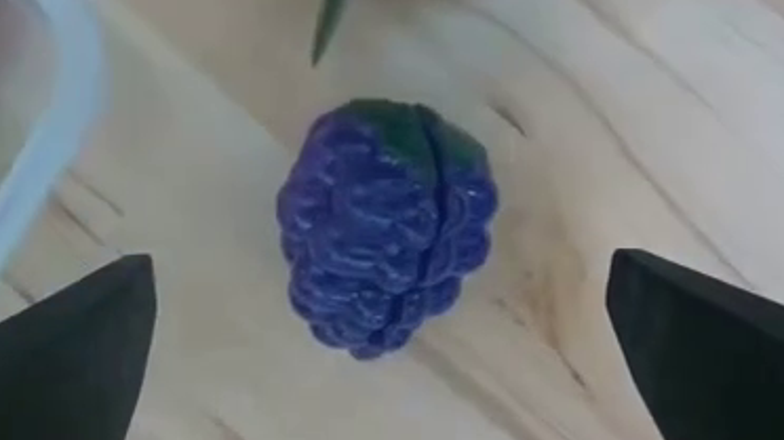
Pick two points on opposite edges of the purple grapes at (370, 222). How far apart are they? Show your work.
Actual size ≈ 4.5 cm
Edges: (286, 182), (470, 271)
Apparent size = sqrt((470 - 286)^2 + (271 - 182)^2) = 204 px
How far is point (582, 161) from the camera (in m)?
0.18
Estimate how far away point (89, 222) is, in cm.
19.2
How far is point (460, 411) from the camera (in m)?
0.19
